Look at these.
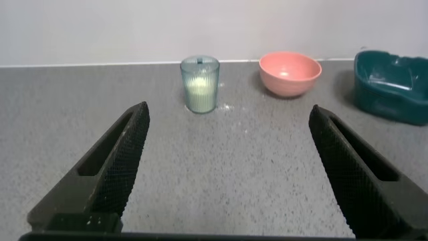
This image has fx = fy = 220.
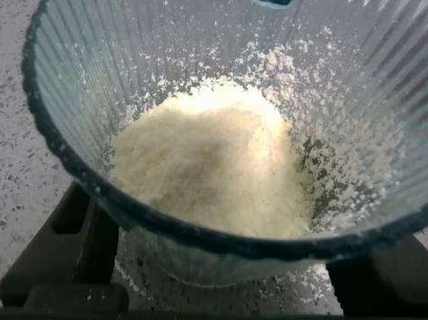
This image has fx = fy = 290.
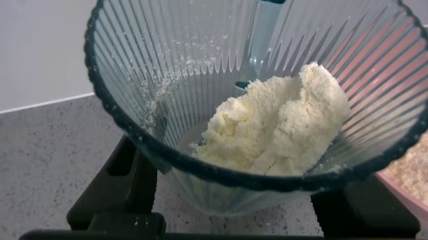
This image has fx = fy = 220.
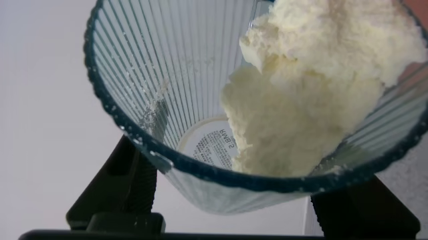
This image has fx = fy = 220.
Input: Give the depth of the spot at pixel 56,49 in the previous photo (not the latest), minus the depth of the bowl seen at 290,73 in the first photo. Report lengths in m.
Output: -0.315 m.
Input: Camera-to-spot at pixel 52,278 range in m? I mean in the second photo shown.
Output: 0.063 m.
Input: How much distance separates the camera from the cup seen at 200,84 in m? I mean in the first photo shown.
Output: 0.450 m.
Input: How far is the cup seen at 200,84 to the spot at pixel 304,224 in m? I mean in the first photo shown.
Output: 0.307 m.
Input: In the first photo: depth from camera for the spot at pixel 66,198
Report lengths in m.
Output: 0.065 m.
